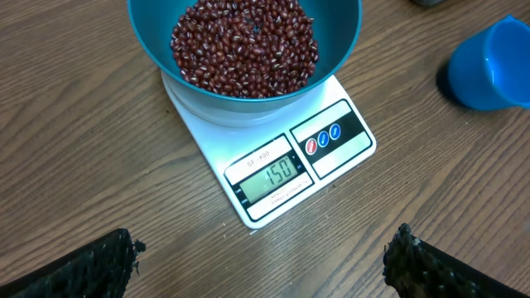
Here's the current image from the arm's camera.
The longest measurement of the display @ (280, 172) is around 5.1 cm.
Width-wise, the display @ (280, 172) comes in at 1.9 cm.
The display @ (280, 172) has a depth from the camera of 24.7 cm.
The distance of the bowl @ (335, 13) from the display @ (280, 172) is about 14.3 cm.
